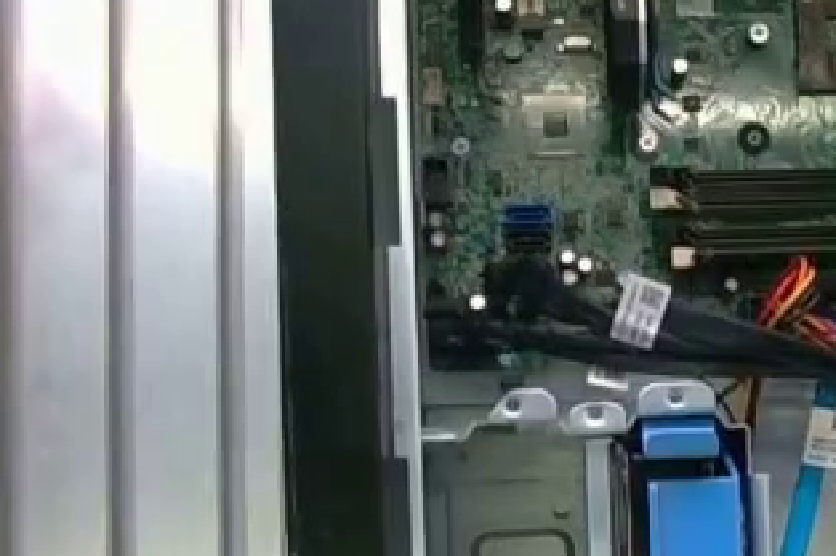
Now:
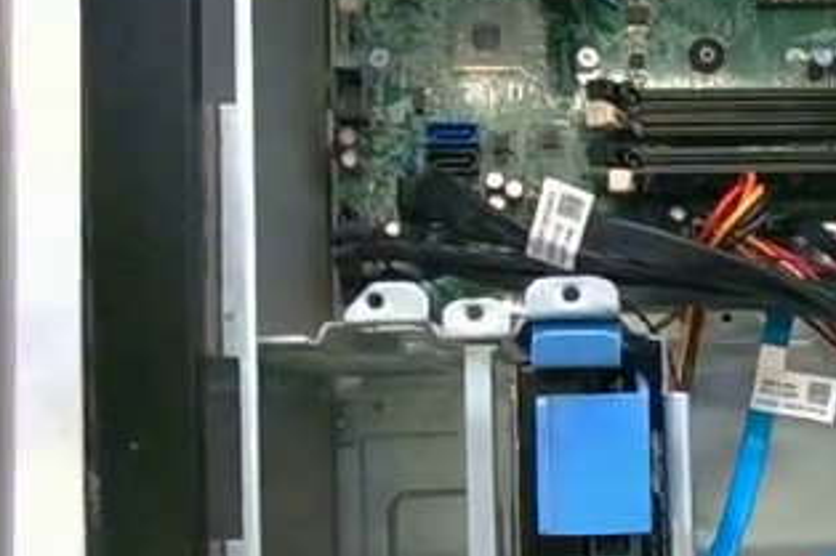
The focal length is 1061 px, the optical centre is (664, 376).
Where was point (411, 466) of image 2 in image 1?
[492, 511]
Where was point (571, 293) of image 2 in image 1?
[675, 396]
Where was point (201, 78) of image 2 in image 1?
[373, 226]
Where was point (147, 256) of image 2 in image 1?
[335, 378]
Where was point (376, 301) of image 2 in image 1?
[514, 406]
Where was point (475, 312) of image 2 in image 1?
[596, 413]
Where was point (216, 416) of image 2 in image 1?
[391, 507]
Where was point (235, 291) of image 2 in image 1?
[404, 403]
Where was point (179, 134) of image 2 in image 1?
[359, 277]
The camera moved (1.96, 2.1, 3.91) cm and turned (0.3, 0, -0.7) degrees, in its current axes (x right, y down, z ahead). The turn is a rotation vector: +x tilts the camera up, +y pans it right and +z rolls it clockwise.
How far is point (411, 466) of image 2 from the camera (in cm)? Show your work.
Same point in image 1: (492, 511)
Lens distortion: small
Corrected for the turn = (492, 511) rotated by (-0.3, 0, 0.7) degrees = (490, 515)
Disparity in x = 490 - 411 = 79 px
Pixels from centre = 490 - 664 = -174 px
Depth = (focal length × move right - pixels from centre × move ahead) / disparity = (1061 × 1.96 - (-174) × 3.91) / 79 = (2079.56 - (-680.34)) / 79 = 2759.9 / 79 = 34.9 cm
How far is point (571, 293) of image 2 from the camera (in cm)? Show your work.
Same point in image 1: (675, 396)
Lens distortion: small
Corrected for the turn = (675, 396) rotated by (-0.3, 0, 0.7) degrees = (675, 402)
Disparity in y = 402 - 293 = 109 px
Pixels from centre = 402 - 376 = 26 px
Depth = (focal length × move down - pixels from centre × move ahead) / disparity = (1061 × 2.1 - 26 × 3.91) / 109 = (2228.1 - 101.66) / 109 = 2126.44 / 109 = 19.5 cm
